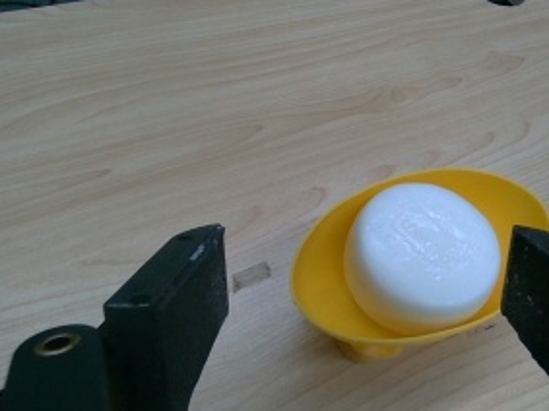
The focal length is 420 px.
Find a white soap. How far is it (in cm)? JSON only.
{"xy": [421, 264], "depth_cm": 16.8}
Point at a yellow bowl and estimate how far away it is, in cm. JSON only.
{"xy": [507, 204], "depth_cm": 20.7}
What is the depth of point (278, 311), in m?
0.218
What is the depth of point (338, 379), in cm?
20.4
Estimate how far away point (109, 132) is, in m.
0.266
